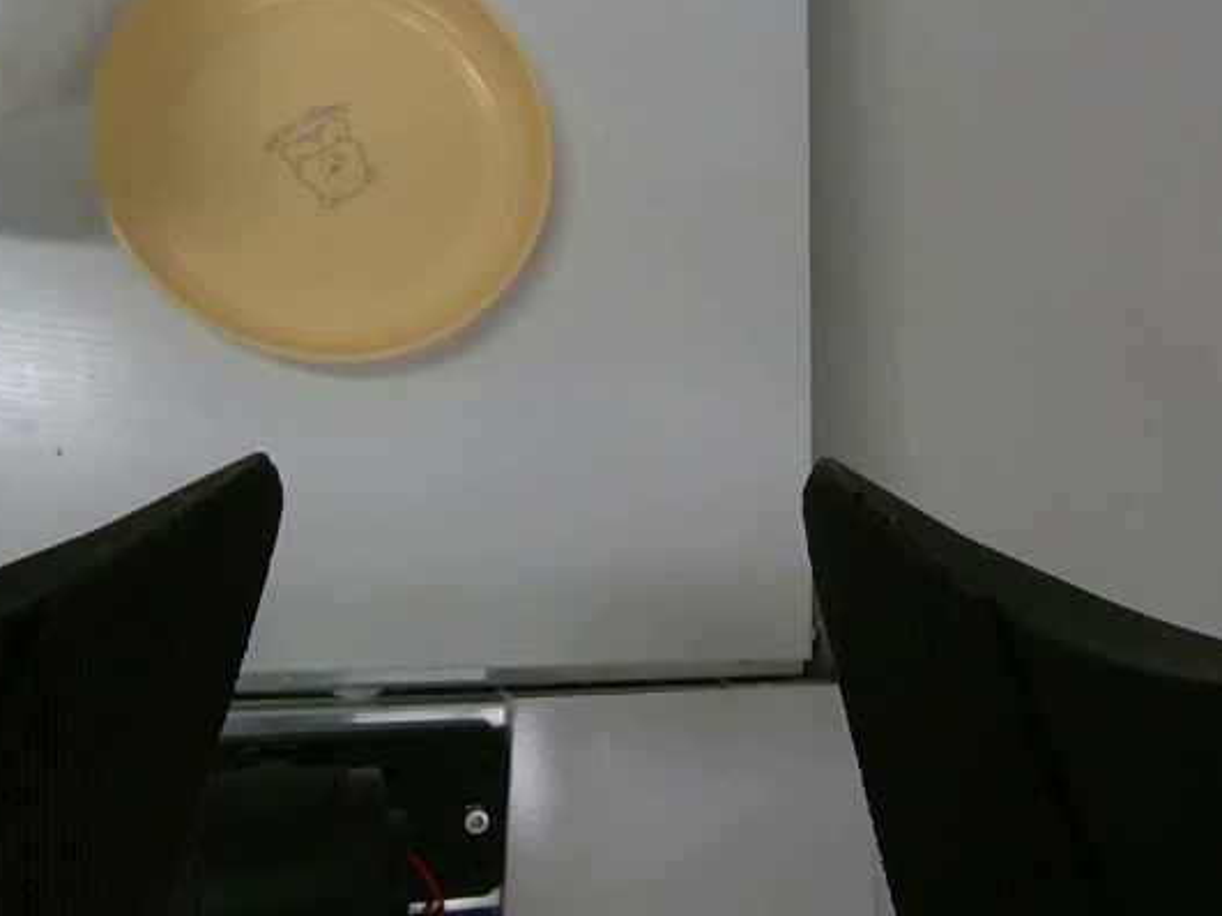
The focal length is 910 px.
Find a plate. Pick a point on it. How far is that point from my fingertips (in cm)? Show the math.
Where the fingertips would meet: pixel (539, 473), depth ≈ 14.9 cm
Plate: pixel (327, 146), depth ≈ 41.4 cm
Forward = object depth − fingertip depth = 41.4 − 14.9 = 26.5 cm
Right of the fingertips ≈ -10.8 cm
Down from the fingertips ≈ -11.6 cm
Distance = √(forward² + right² + down²) = √(26.5² + (-10.8)² + (-11.6)²) = 30.9 cm
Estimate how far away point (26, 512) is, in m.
0.36
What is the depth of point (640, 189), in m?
0.46
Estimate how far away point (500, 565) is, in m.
0.42
